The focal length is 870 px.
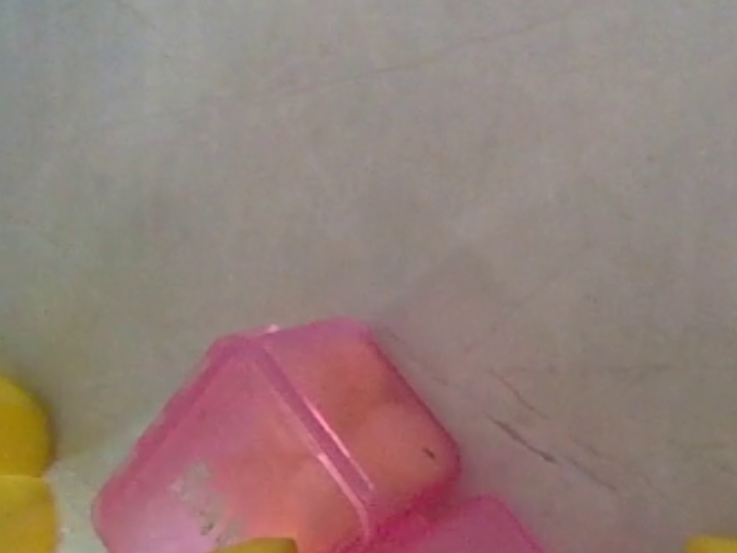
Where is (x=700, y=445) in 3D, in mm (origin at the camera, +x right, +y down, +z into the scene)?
(36, 18, 92)

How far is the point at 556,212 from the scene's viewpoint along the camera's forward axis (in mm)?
98

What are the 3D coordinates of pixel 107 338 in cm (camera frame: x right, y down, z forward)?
(-4.1, 1.0, 14.6)

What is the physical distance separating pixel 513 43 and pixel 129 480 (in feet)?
0.228

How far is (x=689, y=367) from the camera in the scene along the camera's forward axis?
91 mm

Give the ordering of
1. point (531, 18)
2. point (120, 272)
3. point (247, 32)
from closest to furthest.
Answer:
point (531, 18), point (247, 32), point (120, 272)

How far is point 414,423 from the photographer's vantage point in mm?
107

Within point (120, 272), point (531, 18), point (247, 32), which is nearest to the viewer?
point (531, 18)

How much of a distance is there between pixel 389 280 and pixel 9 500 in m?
0.066

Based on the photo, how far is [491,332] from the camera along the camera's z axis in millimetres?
105

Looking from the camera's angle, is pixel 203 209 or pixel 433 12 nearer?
pixel 433 12

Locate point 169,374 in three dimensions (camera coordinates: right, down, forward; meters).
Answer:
(-0.030, 0.015, 0.139)

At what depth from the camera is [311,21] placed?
0.115 metres

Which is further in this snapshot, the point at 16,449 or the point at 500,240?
the point at 16,449

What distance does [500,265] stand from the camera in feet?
0.339

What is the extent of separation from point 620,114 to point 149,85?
7.3cm

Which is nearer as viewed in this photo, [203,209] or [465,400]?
[465,400]

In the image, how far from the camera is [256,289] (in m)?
0.126

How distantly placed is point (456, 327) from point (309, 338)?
0.018 meters

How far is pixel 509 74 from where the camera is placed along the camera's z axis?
0.327 feet

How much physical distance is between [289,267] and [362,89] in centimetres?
2.7

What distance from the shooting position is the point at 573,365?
0.326ft

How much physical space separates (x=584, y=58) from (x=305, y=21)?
0.130 ft
